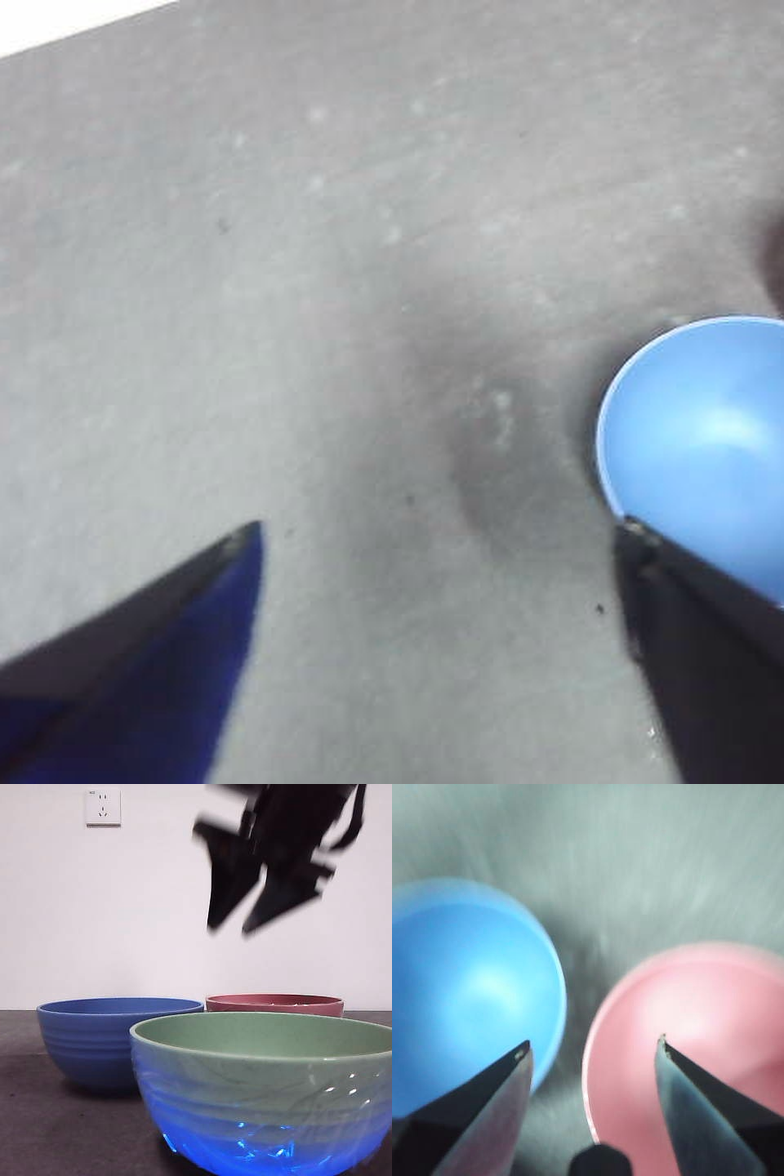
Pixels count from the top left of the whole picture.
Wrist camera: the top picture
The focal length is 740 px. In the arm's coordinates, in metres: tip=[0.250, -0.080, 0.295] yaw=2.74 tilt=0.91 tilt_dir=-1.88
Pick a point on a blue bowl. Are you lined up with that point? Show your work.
Blue bowl: at (765, 458)
Going straight down, the gripper lands at: (509, 738)
Error right in the picture ~ 0.151 m
Error up in the picture ~ 0.139 m
Picture right, in the arm's axes = (cos(yaw), sin(yaw)) = (cos(2.74), sin(2.74)) = (-0.920, 0.391)
Picture up, in the arm's axes = (-sin(yaw), cos(yaw)) = (-0.391, -0.920)
Move = error right * picture right + error up * picture up = 0.151 * (-0.920, 0.391) + 0.139 * (-0.391, -0.920) = (-0.193, -0.069) m
Goal = tip + move = (0.250, -0.080) + (-0.193, -0.069) = (0.057, -0.149) m
Length of the move = sqrt((-0.193)**2 + (-0.069)**2) = 0.205 m
Lined up (within 0.02 m)? 0.205 >= 0.02, so no
